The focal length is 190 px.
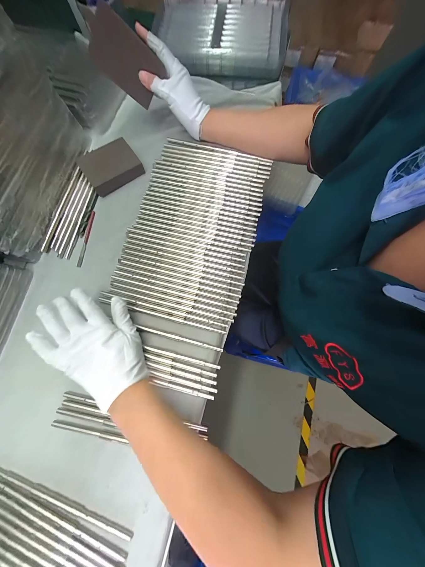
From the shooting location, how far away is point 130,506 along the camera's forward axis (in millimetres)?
249

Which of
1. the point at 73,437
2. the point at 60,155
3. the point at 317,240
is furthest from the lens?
the point at 60,155

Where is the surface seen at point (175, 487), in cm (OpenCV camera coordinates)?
(-3.5, 19.1, 17.8)

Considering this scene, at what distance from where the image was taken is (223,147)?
360 millimetres

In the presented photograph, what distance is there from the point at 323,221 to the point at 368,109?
11.6 centimetres

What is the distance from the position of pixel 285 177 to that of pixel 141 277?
2.215 ft

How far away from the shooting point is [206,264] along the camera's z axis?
31.6 cm

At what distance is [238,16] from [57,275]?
2.265 feet

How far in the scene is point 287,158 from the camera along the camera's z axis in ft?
1.13

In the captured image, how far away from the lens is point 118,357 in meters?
0.24

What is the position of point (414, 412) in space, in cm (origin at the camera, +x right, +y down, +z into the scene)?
(14.6, 9.3, 13.7)

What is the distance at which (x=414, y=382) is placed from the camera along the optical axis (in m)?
0.14

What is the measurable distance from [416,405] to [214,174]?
39.0 cm

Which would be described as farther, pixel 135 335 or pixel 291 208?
pixel 291 208

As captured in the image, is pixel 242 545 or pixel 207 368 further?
pixel 207 368

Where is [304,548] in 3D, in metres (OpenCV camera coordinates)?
(0.070, 0.201, 0.144)

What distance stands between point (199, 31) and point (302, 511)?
0.77m

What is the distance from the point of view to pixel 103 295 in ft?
1.02

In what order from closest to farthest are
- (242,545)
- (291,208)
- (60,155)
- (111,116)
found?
(242,545)
(60,155)
(111,116)
(291,208)

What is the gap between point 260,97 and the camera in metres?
0.38

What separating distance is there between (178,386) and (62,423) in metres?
0.17

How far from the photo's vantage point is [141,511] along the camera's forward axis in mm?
246

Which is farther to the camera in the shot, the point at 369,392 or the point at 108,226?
the point at 108,226
